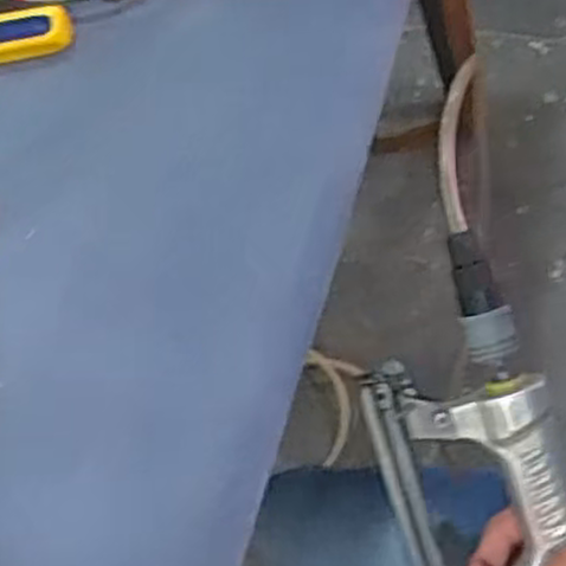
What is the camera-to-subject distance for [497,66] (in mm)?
1478

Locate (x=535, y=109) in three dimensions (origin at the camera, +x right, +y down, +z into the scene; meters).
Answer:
(0.412, -0.282, 1.432)

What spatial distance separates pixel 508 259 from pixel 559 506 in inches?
33.54

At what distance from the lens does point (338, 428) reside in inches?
48.28

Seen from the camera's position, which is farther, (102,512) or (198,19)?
(198,19)

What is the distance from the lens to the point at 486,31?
4.968 ft

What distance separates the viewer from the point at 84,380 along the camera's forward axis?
0.472 meters

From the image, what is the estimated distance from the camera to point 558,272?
1.300 m

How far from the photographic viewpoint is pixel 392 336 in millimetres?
1297

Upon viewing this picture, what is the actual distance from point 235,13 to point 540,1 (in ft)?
3.709

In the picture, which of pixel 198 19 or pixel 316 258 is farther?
pixel 198 19

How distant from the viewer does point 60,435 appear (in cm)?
45.7

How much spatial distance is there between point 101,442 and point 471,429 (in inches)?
7.71

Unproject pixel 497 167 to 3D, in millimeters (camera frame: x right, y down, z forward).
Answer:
(338, -182, 1394)

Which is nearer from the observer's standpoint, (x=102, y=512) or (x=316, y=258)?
(x=102, y=512)

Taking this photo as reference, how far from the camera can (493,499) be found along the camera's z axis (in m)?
0.630

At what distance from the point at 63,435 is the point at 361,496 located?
0.976ft

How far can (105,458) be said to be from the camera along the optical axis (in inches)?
17.84

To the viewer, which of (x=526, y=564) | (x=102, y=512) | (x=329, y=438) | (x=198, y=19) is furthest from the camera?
(x=329, y=438)

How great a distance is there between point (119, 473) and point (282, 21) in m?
0.301

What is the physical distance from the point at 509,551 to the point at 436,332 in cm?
79.8

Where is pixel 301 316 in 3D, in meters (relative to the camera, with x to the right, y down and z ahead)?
(0.010, 0.018, 0.490)

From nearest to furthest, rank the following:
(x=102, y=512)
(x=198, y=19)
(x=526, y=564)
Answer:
(x=102, y=512) → (x=526, y=564) → (x=198, y=19)
